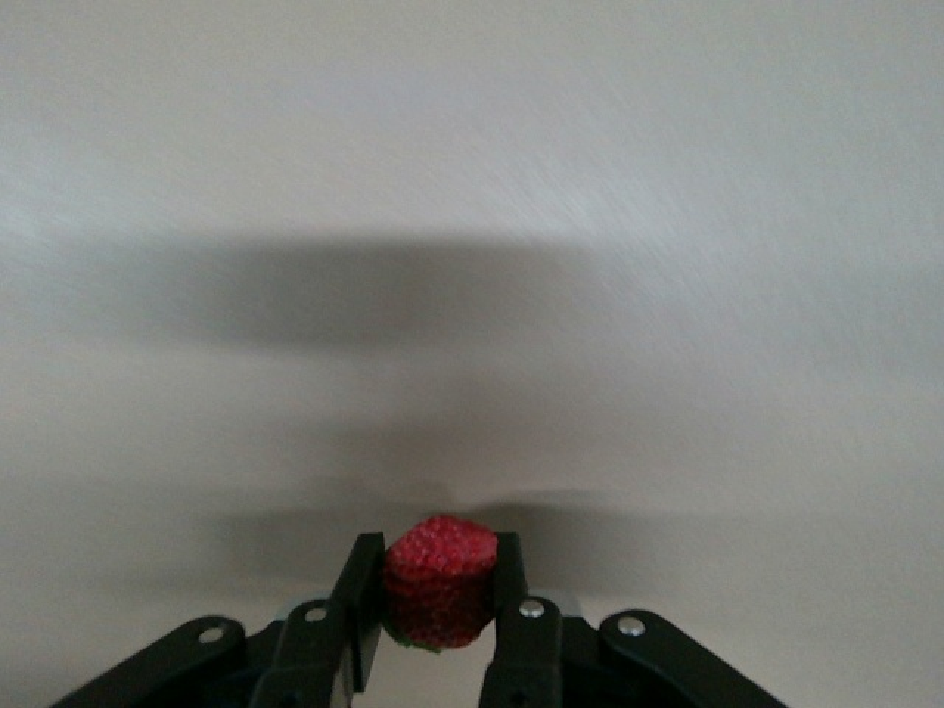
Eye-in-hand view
[INFO] the red strawberry width, estimated: 1.0 inches
[INFO] measured depth of the red strawberry: 5.4 inches
